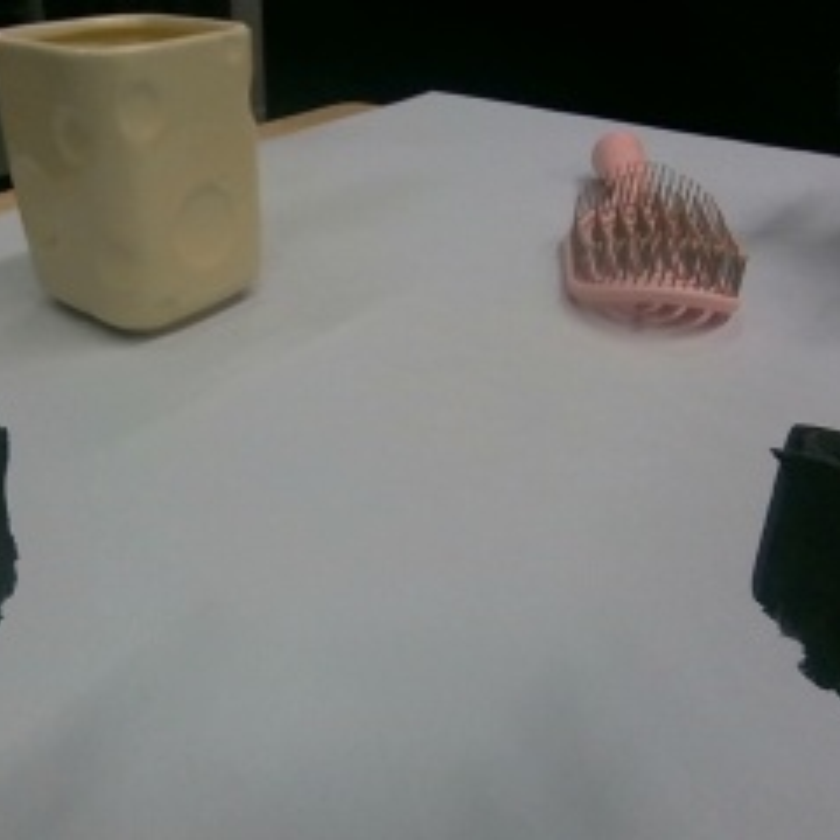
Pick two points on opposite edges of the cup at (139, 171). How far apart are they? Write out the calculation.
Physical size ≈ 10.0 cm
Edge pixels: (10, 180), (258, 164)
Apparent size = sqrt((258 - 10)^2 + (180 - 164)^2) = 249 px
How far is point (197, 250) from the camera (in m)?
0.308
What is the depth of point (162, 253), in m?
0.297
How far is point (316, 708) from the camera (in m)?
0.172
